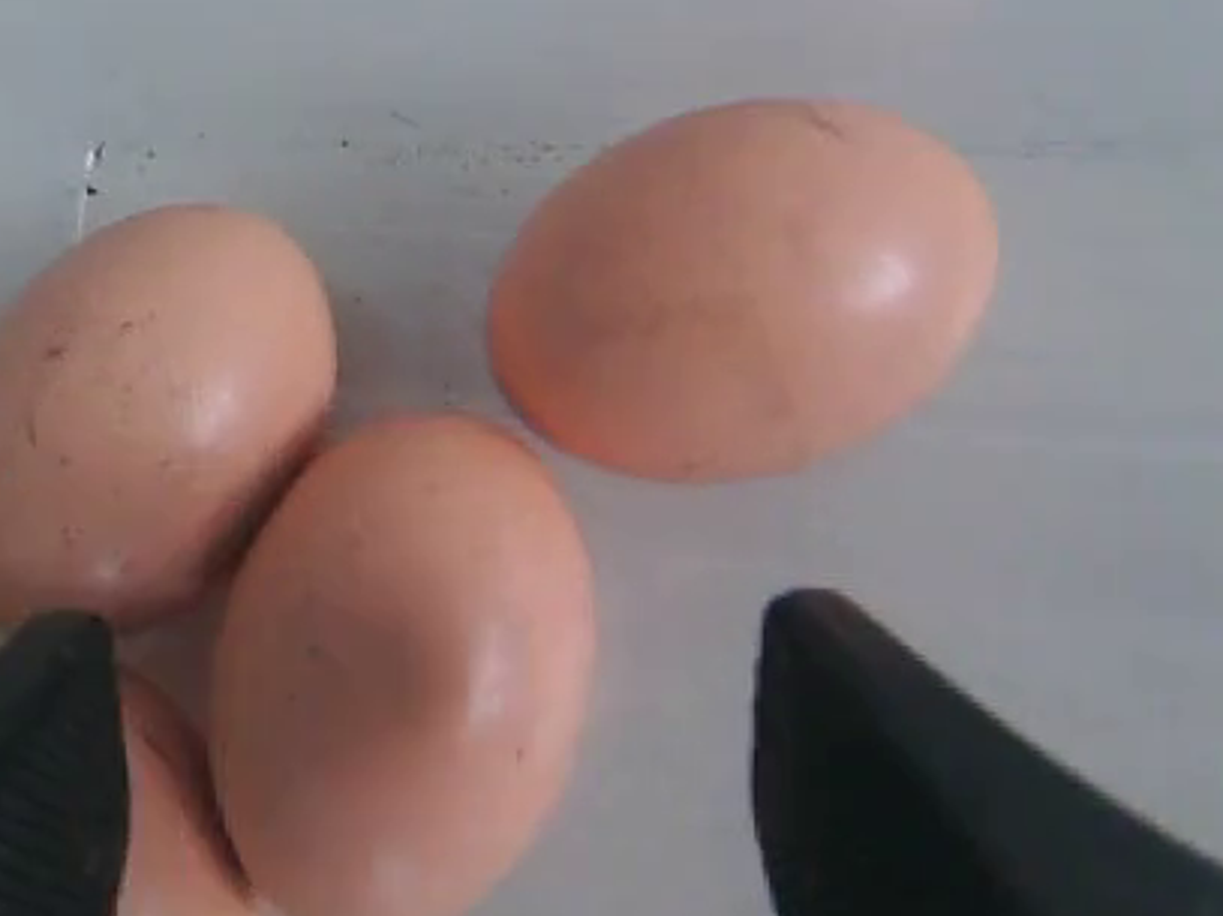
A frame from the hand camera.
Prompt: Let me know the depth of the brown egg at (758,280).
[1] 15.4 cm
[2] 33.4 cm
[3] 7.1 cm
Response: [1] 15.4 cm

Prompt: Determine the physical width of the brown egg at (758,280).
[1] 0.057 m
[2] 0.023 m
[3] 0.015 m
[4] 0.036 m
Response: [1] 0.057 m

